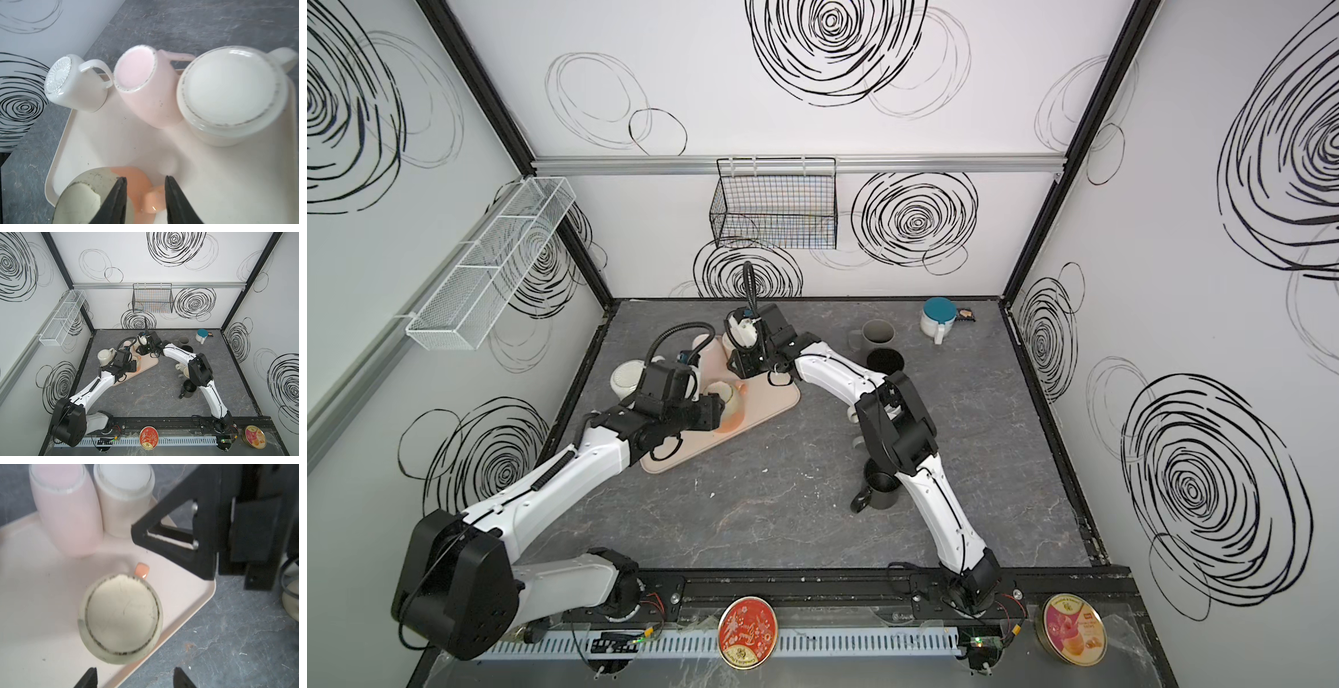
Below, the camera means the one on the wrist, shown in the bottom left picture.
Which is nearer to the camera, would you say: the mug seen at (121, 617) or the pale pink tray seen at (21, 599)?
mug

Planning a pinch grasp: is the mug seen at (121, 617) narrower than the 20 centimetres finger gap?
Yes

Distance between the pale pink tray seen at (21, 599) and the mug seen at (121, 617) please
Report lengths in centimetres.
16.8

